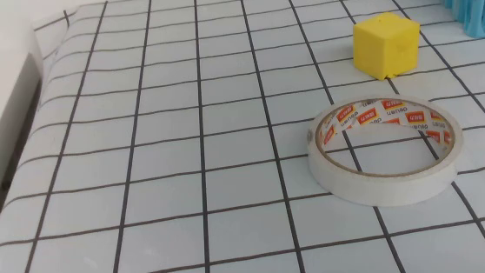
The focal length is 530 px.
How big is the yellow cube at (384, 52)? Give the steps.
Physical size ~ 5.4 cm
Edge pixels: (383, 78), (387, 12)
Apparent size = sqrt((387 - 383)**2 + (78 - 12)**2) = 66 px
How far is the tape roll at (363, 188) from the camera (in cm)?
30.7
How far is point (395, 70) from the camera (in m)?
0.413
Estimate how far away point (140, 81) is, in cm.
45.1
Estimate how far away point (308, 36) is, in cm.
48.9
